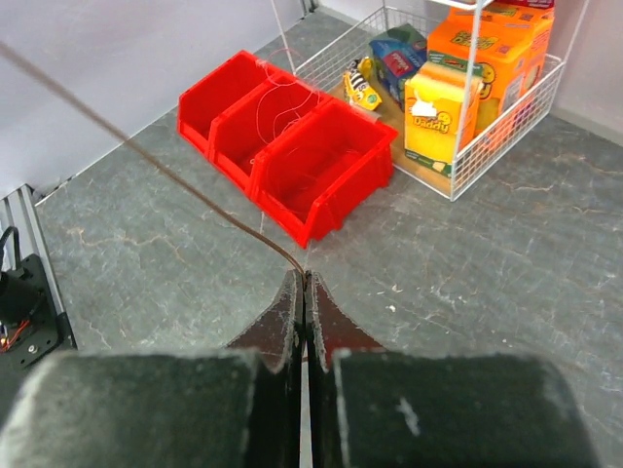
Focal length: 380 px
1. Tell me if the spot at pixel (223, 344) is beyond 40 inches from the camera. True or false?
false
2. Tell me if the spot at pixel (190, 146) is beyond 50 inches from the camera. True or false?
false
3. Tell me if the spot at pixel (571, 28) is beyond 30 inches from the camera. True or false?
false
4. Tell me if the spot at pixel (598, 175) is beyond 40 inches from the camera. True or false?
false
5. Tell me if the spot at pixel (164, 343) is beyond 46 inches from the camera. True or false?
false
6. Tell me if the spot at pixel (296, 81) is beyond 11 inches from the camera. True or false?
true
